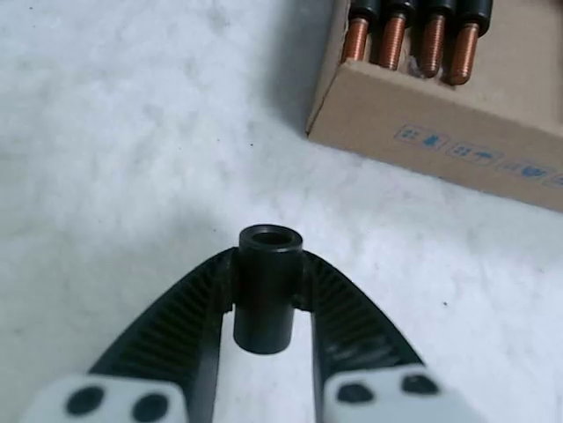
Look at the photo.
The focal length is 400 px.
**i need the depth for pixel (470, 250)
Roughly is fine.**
18 cm

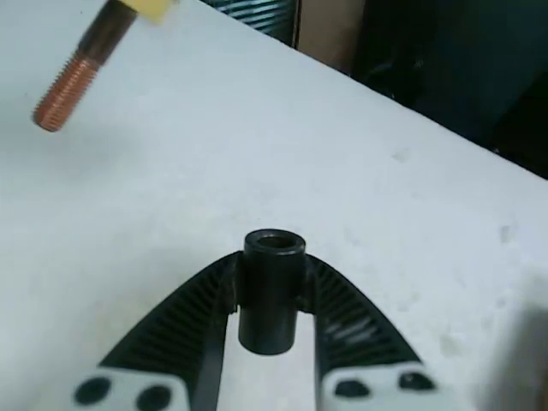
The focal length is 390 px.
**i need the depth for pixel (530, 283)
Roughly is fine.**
28 cm

